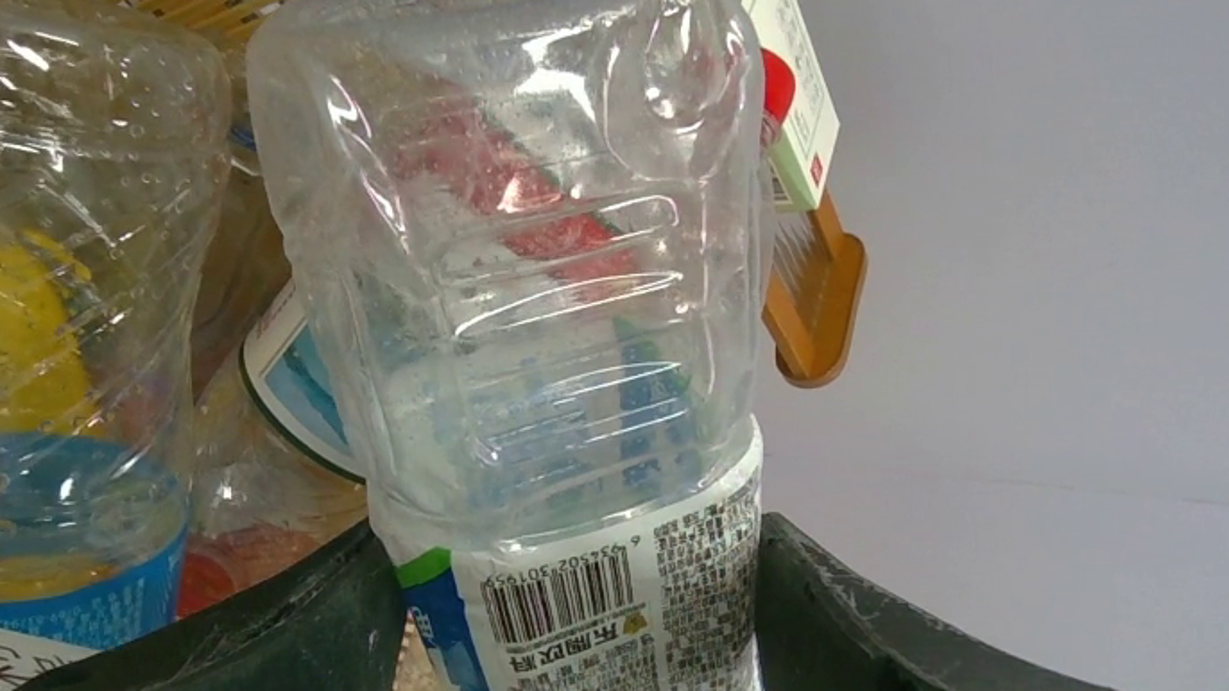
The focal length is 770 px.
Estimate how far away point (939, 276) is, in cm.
58.8
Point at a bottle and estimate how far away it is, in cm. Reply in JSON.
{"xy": [511, 158], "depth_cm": 9.4}
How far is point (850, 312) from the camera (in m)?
0.462
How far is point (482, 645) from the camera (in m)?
0.113
